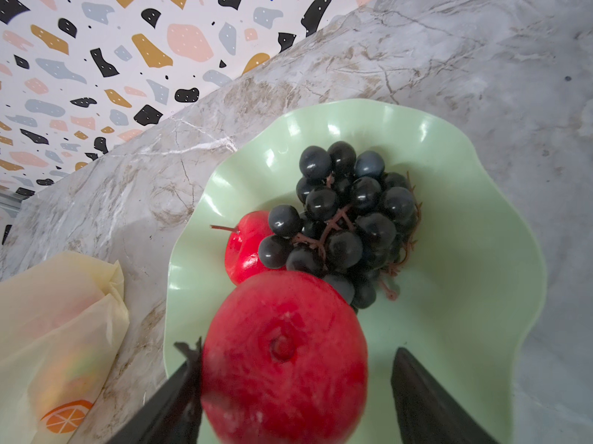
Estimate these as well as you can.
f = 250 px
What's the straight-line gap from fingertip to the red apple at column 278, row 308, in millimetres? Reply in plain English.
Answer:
I'd put it at 31 mm.
